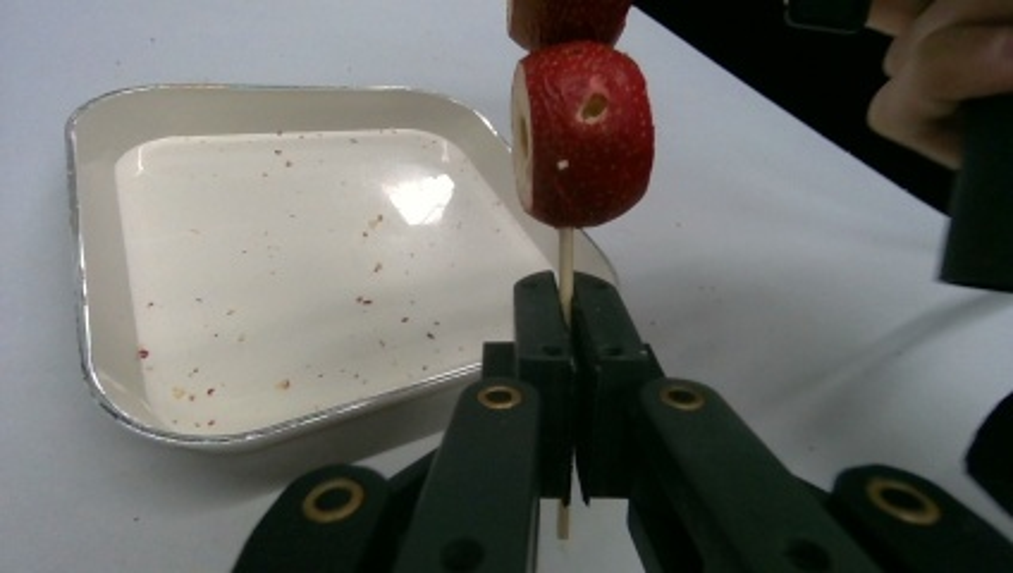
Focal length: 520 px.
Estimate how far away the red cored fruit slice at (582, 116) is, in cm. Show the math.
True size ≈ 2.9 cm
Opposite edges: (582, 41), (582, 225)
Size in pixels = 225 − 41 = 184 px
Depth = focal length × true size ÷ size in pixels = 520 × 2.9 ÷ 184 = 8.2 cm
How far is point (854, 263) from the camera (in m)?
0.277
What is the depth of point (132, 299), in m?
0.142
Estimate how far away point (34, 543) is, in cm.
10.2
